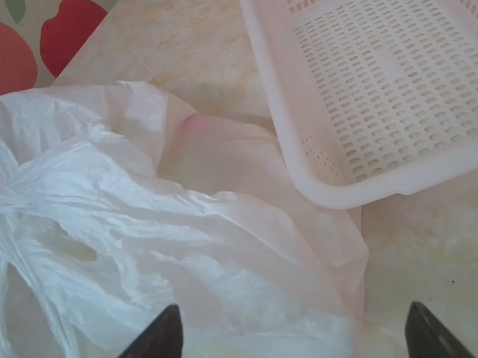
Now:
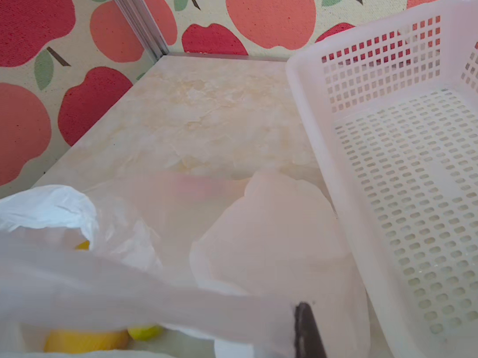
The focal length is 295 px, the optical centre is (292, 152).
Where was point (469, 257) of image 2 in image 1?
[401, 127]
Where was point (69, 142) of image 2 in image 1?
[54, 74]
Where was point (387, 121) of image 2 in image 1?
[344, 16]
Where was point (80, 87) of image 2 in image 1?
[55, 19]
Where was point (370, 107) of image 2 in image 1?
[328, 3]
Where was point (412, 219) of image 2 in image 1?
[356, 102]
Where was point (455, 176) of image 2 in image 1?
[401, 59]
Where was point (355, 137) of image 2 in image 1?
[312, 35]
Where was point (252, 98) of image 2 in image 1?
[218, 11]
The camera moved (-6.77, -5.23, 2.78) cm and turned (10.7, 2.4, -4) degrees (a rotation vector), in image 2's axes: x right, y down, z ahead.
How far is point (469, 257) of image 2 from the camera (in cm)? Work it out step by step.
Same point in image 1: (401, 127)
Lens distortion: small, but non-square pixels can throw off triangulation
Estimated depth ~ 27.9 cm
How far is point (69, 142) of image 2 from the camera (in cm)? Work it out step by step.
Same point in image 1: (54, 74)
Lens distortion: small, but non-square pixels can throw off triangulation
Estimated depth ~ 60.5 cm
